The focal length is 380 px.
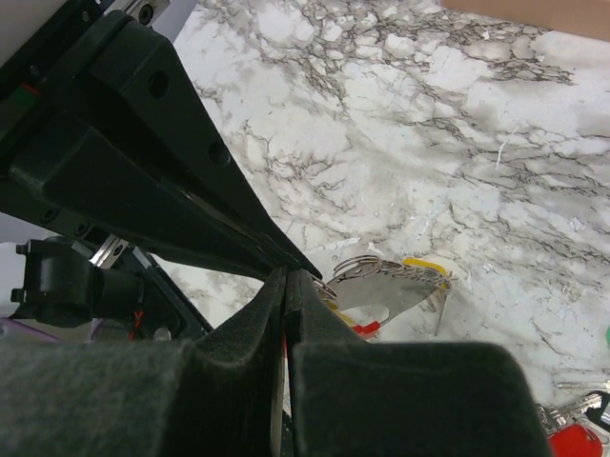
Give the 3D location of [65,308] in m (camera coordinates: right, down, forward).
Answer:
(-0.249, 0.081, 0.383)

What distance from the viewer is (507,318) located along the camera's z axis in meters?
0.281

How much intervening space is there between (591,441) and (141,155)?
0.307m

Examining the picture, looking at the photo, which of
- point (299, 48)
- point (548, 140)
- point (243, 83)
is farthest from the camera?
point (243, 83)

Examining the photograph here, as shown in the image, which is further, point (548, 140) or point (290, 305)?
point (548, 140)

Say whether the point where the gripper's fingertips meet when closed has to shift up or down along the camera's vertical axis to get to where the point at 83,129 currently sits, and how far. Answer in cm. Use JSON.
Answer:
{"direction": "up", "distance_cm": 4.3}

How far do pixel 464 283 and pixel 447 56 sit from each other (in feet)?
0.710

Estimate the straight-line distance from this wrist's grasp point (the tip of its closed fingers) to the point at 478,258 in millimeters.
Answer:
210

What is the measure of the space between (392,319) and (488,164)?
15.5cm

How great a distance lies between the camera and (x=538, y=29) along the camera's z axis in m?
0.321

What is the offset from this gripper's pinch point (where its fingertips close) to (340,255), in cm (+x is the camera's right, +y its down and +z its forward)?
(4.0, 0.6, 21.4)

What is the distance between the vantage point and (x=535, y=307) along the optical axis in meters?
0.274

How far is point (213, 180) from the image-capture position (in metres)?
0.130

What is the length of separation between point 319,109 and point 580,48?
0.784 feet

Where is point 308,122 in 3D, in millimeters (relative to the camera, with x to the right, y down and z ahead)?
(2, -121, 422)

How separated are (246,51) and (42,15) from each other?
0.456 meters

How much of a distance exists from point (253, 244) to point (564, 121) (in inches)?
11.14

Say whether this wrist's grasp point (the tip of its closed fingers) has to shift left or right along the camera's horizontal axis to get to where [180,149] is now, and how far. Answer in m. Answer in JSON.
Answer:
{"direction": "left", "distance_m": 0.032}

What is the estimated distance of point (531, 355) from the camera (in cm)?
26.8

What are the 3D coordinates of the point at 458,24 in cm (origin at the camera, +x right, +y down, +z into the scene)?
(14.7, -19.9, 35.9)

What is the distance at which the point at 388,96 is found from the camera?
37.9 centimetres

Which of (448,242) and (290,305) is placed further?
(448,242)

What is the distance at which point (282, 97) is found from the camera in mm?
451

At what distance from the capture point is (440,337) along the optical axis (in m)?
0.301

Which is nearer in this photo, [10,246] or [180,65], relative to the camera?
[180,65]

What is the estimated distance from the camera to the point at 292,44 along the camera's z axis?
465 mm

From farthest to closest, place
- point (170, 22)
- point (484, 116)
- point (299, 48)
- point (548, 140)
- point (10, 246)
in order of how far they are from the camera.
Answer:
point (170, 22) → point (299, 48) → point (10, 246) → point (484, 116) → point (548, 140)
